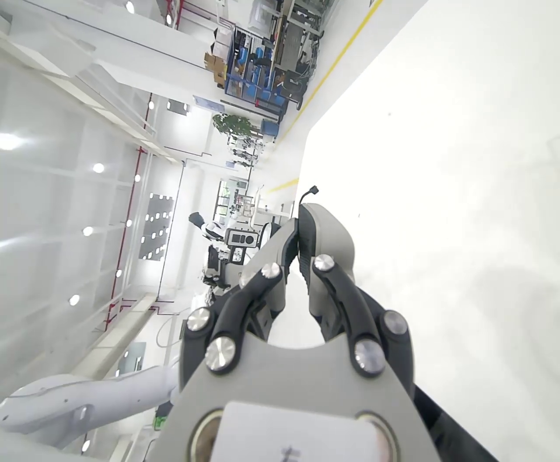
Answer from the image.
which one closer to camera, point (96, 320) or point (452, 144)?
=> point (452, 144)
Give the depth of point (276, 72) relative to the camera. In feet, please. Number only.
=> 11.9
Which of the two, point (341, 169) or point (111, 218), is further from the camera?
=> point (111, 218)
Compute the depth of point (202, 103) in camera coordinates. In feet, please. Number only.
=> 15.4
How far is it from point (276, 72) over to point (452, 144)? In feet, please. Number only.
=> 14.0
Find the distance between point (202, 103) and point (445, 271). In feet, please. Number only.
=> 19.0
